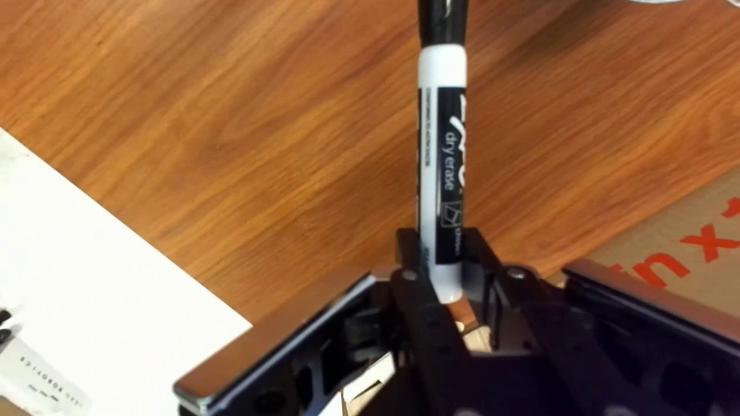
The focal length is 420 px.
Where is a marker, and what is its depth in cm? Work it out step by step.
Location: (437, 120)
Opposite edges: (417, 151), (464, 151)
Span in pixels = 464 - 417 = 47 px
True span ≈ 1.7 cm
Distance from the camera = focal length × true span / span in pixels = 420 × 1.7 / 47 = 15.2 cm
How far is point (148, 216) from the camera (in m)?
0.25
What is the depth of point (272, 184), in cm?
24.7
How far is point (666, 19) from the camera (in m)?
0.22
